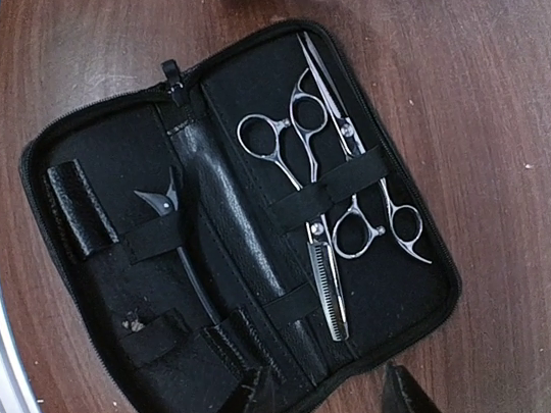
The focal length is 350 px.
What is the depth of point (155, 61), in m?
0.198
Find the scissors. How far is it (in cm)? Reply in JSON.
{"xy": [352, 146], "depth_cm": 20.5}
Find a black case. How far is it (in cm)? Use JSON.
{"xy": [178, 365], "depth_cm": 16.5}
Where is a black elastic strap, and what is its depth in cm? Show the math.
Position in the image: (359, 173)
Edges: (277, 221), (384, 158)
Span in the image = sqrt((384 - 277)**2 + (221 - 158)**2) = 124 px
Physical span ~ 7.4 cm
Depth = focal length * physical span / span in the image = 350 * 7.4 / 124 = 20.9 cm
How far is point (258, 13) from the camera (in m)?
0.212
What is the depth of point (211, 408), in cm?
16.7
